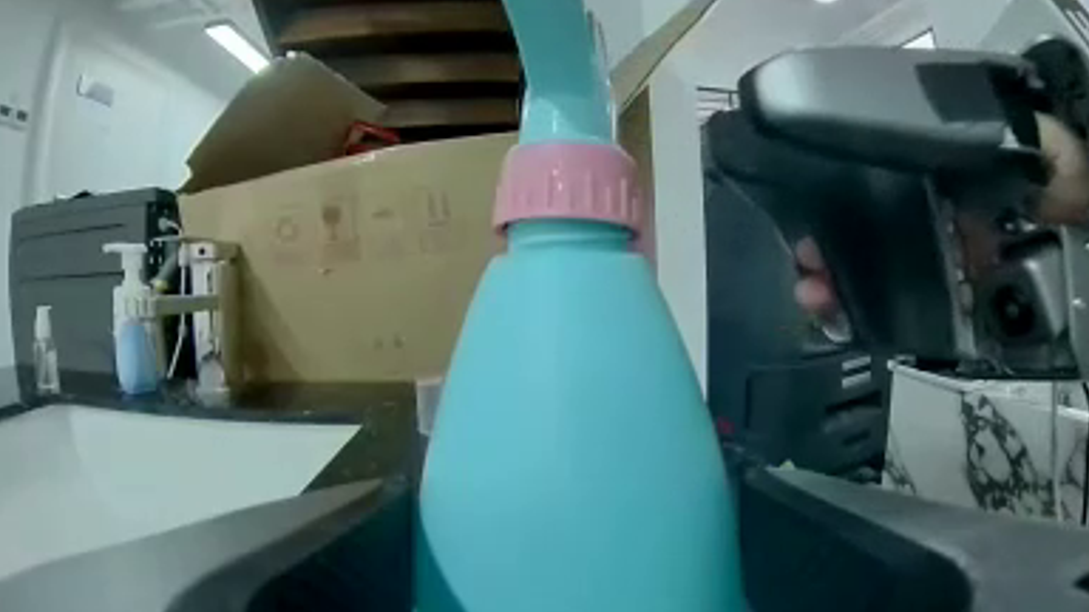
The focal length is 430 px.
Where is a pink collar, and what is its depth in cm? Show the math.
Pixel: (571, 194)
Edges: (498, 187), (640, 195)
Size in pixels = √((640 − 498)² + (195 − 187)²) = 142 px
Actual size ≈ 2.7 cm
Depth = focal length × actual size / size in pixels = 430 × 2.7 / 142 = 8.2 cm
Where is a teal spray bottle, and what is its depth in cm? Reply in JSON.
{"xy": [579, 494], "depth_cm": 6.1}
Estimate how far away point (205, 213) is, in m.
0.424
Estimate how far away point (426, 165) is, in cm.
43.4
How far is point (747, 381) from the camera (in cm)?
90.1
